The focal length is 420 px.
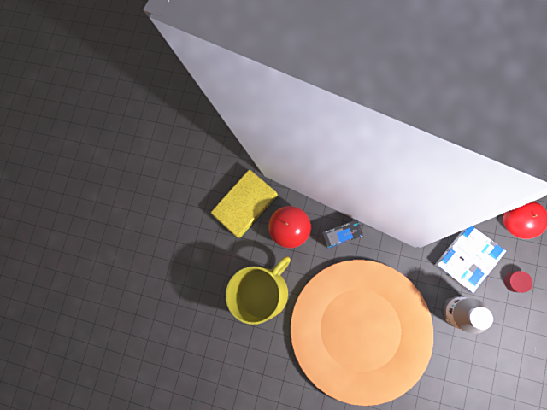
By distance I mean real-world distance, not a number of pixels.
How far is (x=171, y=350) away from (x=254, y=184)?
341 mm

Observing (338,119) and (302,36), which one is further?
(338,119)

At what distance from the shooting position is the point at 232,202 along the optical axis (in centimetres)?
77.9

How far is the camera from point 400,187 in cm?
42.6

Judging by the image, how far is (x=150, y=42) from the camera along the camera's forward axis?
35.34 inches

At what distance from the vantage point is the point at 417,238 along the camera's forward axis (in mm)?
647

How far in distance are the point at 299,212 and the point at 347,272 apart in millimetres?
138

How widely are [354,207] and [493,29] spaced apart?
402 mm

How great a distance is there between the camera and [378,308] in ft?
2.383

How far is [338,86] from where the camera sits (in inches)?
11.40

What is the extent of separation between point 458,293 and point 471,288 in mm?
32

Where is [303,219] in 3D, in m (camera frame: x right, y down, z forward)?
(0.052, 0.026, 0.720)

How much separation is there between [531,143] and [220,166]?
622 millimetres

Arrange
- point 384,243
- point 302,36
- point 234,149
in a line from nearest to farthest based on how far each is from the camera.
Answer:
point 302,36 < point 384,243 < point 234,149

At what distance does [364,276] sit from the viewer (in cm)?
73.3

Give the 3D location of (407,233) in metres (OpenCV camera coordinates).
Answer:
(0.209, 0.044, 0.649)

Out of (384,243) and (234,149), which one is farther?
(234,149)

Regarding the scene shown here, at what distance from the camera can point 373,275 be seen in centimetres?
73.0

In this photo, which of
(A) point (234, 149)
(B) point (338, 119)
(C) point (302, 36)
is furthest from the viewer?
(A) point (234, 149)

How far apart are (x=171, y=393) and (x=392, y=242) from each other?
1.580ft

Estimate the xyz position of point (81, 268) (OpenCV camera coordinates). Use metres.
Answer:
(-0.374, 0.124, 0.831)

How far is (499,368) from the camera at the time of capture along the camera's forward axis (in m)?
0.683
